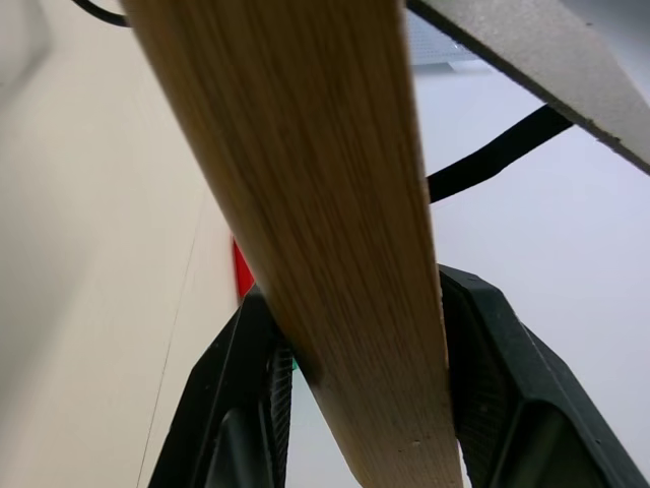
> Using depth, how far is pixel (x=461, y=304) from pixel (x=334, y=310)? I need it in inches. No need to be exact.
1 in.
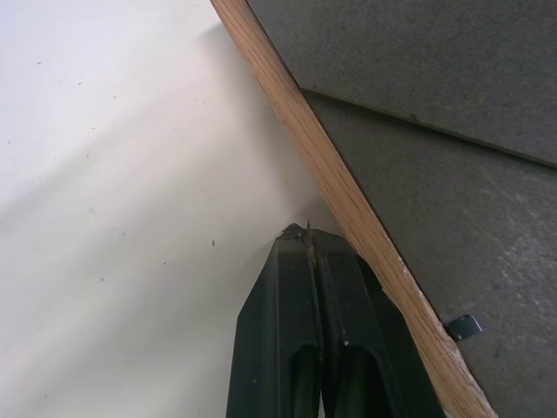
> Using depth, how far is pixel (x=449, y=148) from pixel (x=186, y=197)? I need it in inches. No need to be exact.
3 in.
